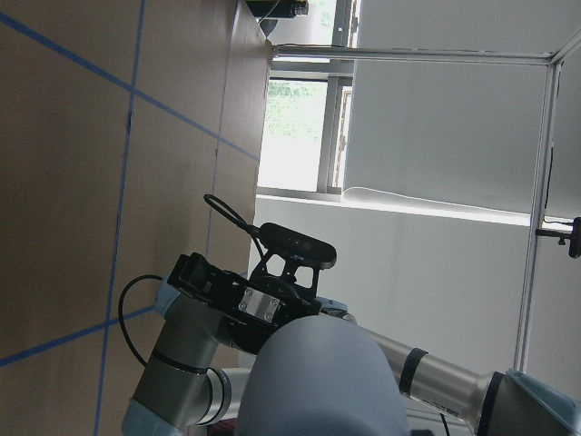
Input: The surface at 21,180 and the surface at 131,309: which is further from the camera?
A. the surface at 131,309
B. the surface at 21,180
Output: A
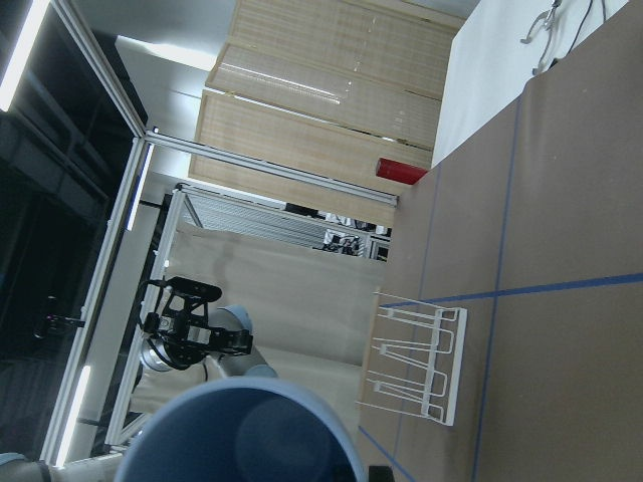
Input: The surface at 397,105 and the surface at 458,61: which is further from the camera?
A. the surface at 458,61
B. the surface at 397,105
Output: B
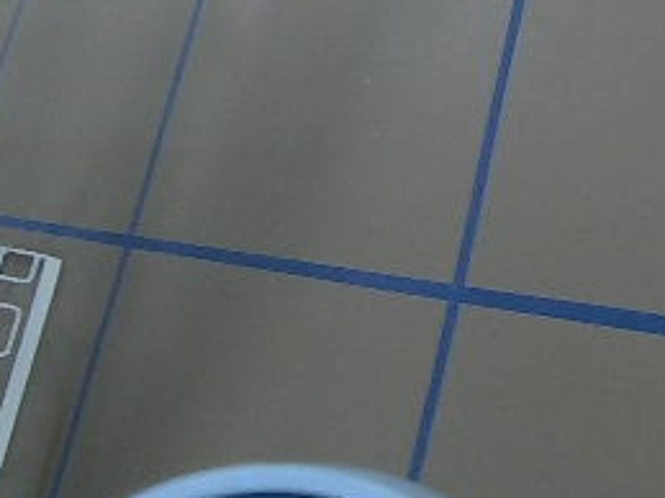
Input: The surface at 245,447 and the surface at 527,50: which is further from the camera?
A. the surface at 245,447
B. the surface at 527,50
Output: A
